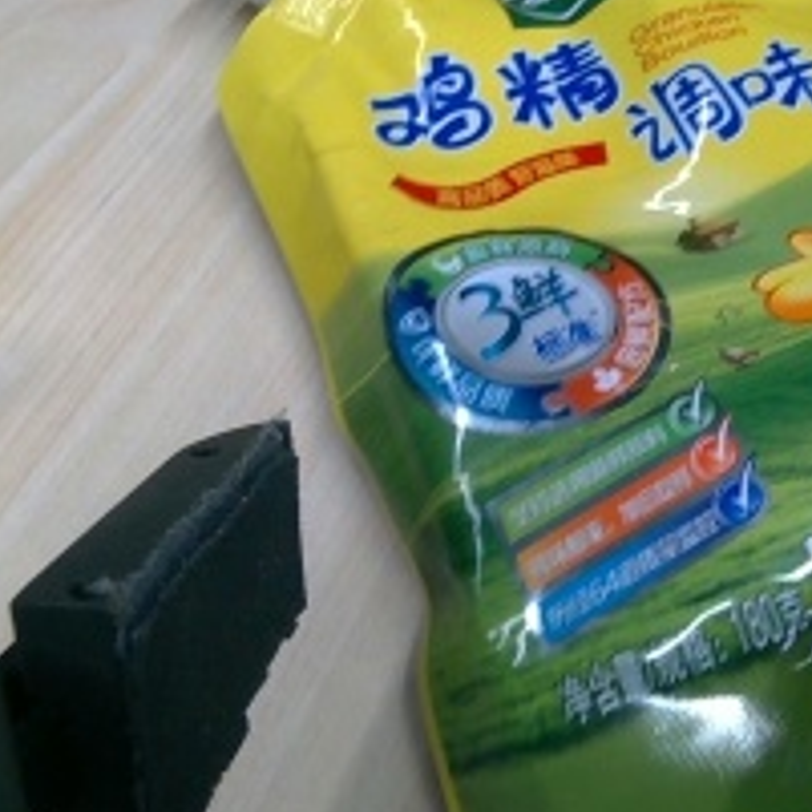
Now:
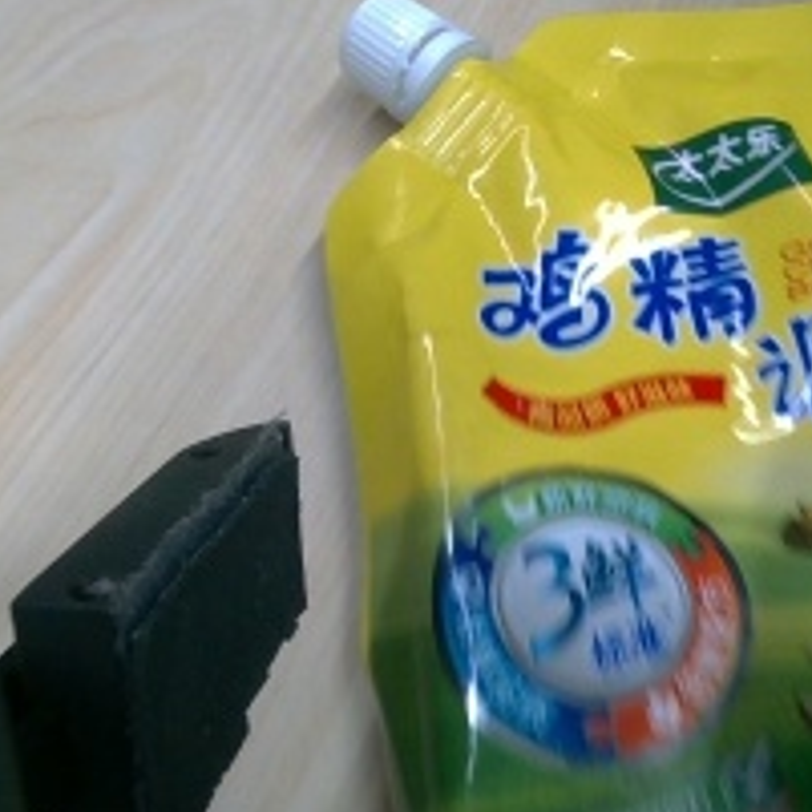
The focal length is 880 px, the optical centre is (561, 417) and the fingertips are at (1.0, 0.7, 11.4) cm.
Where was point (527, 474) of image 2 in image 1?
[448, 240]
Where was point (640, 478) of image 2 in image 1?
[548, 227]
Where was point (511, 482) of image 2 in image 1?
[435, 247]
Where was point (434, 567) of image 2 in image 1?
[382, 315]
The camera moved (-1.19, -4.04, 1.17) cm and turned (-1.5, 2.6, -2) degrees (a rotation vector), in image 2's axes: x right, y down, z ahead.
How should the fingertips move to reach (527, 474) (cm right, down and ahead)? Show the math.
In image 1: (448, 240)
Lens distortion: small
Without the rotation = (448, 240) rotated by (1.5, -2.6, 2) degrees = (413, 210)
Disparity in y = 210 - 474 = -264 px
Pixels from centre = 210 - 417 = -207 px
Depth = (focal length × move down - pixels from centre × move ahead) / disparity = (880 × (-4.04) - (-207) × 1.17) / (-264) = (-3555.2 - (-242.19)) / (-264) = -3313.01 / (-264) = 12.5 cm
Right of the camera = (x - centre x) × depth / focal length = (527 - 561) × 12.5 / 880 = -0.5 cm
Down from the camera = (y - centre y) × depth / focal length = (474 - 417) × 12.5 / 880 = 0.8 cm
From the fingertips = (right, down, depth) - fingertips = (-0.5, 0.8, 12.5) - (1.0, 0.7, 11.4) = (-1.5, 0.1, 1.1) cm
Between the fingers? maybe
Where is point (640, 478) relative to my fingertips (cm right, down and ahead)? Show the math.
In image 1: (548, 227)
Lens distortion: small
Without the rotation = (548, 227) rotated by (1.5, -2.6, 2) degrees = (515, 201)
Disparity in y = 201 - 478 = -277 px
Pixels from centre = 201 - 417 = -216 px
Depth = (focal length × move down - pixels from centre × move ahead) / disparity = (880 × (-4.04) - (-216) × 1.17) / (-277) = (-3555.2 - (-252.72)) / (-277) = -3302.48 / (-277) = 11.9 cm
Right of the camera = (x - centre x) × depth / focal length = (640 - 561) × 11.9 / 880 = 1.1 cm
Down from the camera = (y - centre y) × depth / focal length = (478 - 417) × 11.9 / 880 = 0.8 cm
From the fingertips = (right, down, depth) - fingertips = (1.1, 0.8, 11.9) - (1.0, 0.7, 11.4) = (0.1, 0.1, 0.5) cm
Between the fingers? yes
